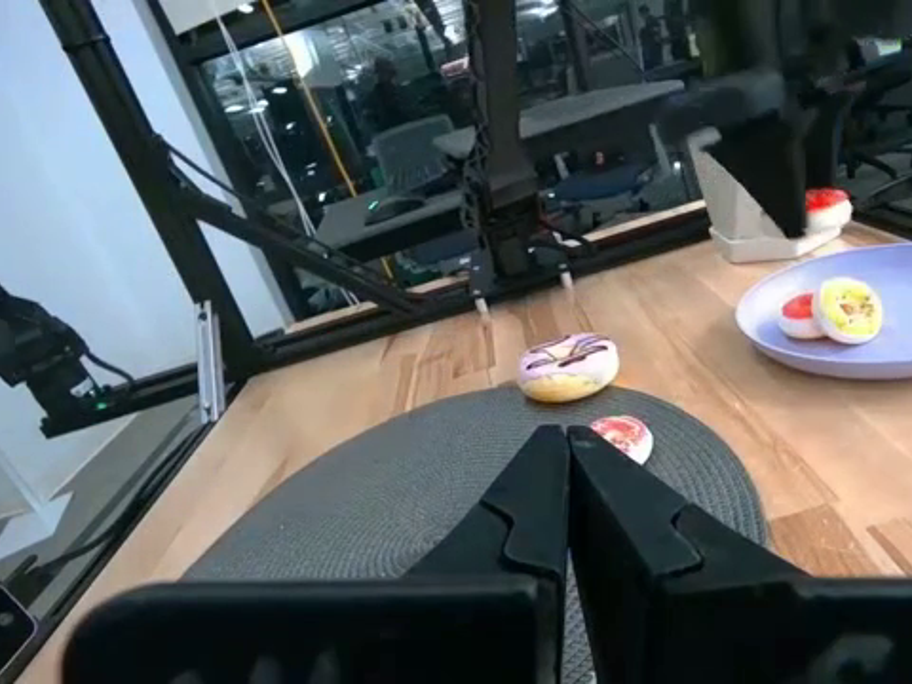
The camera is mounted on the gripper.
fingertips to the donut at (570, 363) along approach axis	342 mm
